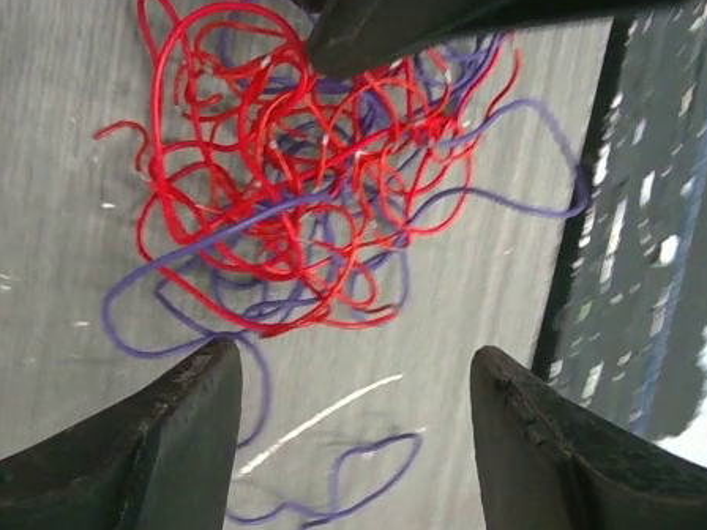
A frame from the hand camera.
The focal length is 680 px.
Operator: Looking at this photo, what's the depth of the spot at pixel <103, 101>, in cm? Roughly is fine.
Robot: Roughly 19 centimetres from the viewpoint.
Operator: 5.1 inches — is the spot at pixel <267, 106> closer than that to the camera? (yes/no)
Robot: No
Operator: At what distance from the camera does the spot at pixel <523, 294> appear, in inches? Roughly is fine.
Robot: Approximately 11 inches.
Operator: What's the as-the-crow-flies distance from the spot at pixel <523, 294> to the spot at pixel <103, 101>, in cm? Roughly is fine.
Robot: I get 17 centimetres.
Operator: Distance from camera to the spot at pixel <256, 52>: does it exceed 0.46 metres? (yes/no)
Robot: No
